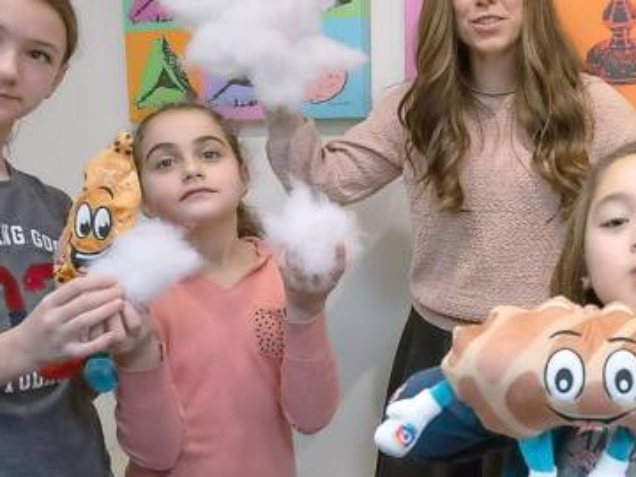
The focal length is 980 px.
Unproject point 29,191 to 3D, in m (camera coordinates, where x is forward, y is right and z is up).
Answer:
(1.25, -0.37, 0.06)

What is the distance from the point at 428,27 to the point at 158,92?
0.78 meters

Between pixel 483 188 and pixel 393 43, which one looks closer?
pixel 483 188

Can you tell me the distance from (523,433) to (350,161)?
975 millimetres

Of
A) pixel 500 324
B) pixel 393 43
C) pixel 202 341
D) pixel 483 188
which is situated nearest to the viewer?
pixel 500 324

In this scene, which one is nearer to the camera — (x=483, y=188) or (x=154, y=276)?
(x=154, y=276)

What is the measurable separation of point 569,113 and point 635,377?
0.90 m

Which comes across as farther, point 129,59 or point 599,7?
point 129,59

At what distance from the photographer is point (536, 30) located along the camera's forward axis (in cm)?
169

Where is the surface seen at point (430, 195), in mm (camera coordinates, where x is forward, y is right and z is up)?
(1749, 201, 78)

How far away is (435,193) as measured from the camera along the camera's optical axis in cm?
172

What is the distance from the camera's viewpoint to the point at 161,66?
7.42 ft

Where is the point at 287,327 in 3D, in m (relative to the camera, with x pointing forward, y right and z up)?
(1.29, -0.04, -0.12)

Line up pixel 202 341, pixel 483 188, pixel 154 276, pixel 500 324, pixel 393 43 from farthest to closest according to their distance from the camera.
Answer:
pixel 393 43, pixel 483 188, pixel 202 341, pixel 154 276, pixel 500 324

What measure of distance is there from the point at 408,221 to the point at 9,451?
1101 mm

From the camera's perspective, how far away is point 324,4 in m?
2.01

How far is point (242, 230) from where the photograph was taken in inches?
58.8

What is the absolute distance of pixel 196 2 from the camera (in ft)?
4.27

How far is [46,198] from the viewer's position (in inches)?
50.5

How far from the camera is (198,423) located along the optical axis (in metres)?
1.31

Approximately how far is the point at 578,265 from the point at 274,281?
0.51 m

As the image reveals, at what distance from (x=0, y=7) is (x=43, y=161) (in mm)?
1398

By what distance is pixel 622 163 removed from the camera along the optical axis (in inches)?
39.7
